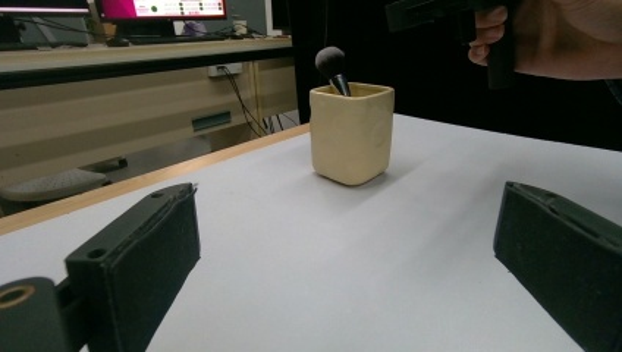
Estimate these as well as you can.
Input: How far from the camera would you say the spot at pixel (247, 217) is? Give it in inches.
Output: It's 13.3 inches away.
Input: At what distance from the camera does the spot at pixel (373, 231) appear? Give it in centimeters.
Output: 30.8 centimeters.
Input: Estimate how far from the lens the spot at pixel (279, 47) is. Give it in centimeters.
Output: Depth: 145.8 centimeters.
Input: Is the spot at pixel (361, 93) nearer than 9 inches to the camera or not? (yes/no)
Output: no
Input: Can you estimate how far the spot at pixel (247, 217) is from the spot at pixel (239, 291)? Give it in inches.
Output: Roughly 4.1 inches in a straight line.
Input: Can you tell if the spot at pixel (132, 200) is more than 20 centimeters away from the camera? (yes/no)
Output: yes
